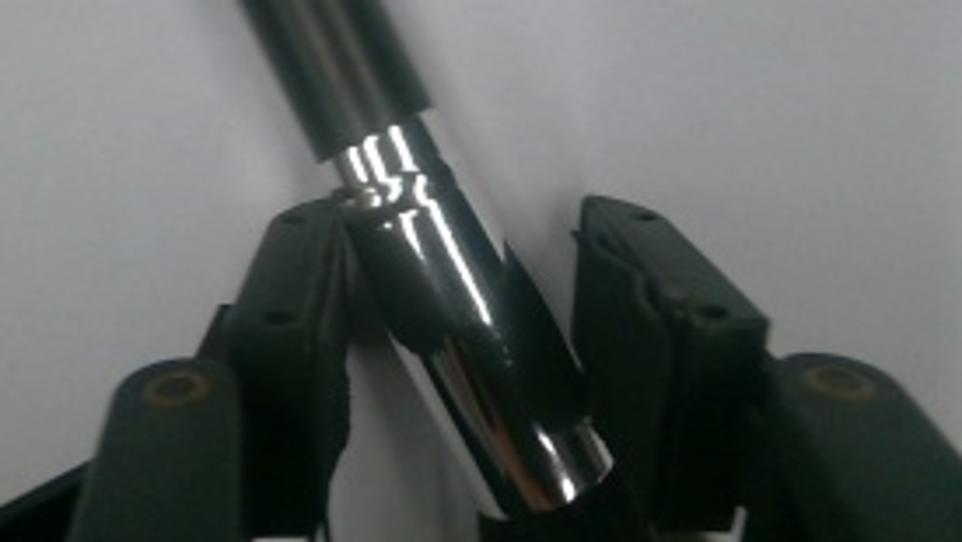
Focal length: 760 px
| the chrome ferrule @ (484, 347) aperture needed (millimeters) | 18 |
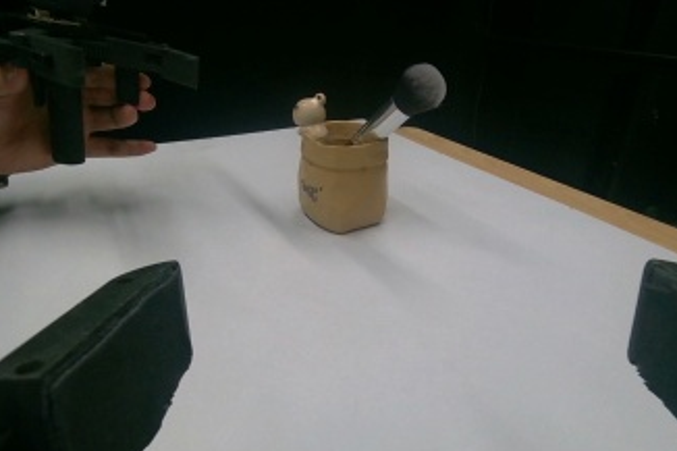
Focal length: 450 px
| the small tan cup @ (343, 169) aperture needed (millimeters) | 74 |
